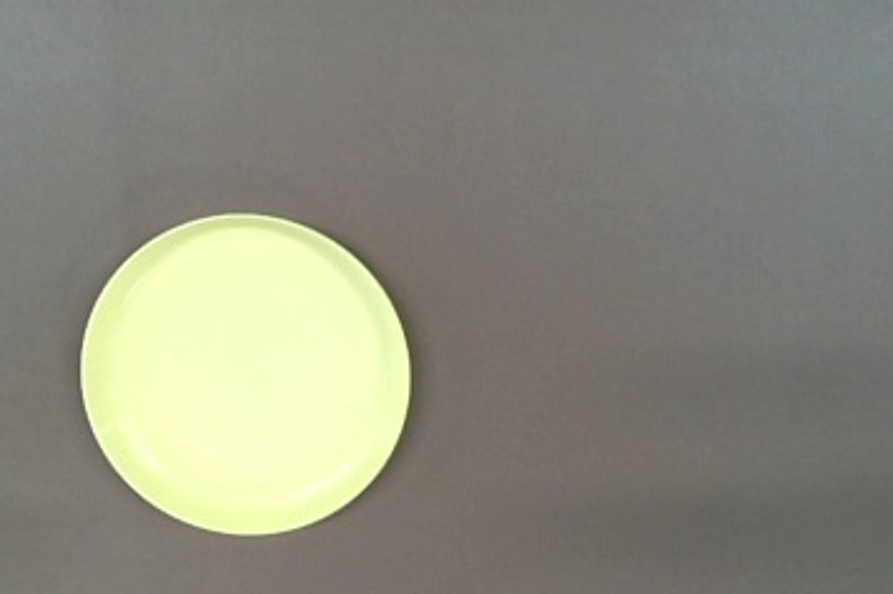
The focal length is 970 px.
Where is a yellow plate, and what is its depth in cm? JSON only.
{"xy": [247, 369], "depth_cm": 56.0}
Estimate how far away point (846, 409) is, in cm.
55.8
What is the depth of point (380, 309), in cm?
54.2
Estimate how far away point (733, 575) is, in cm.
58.5
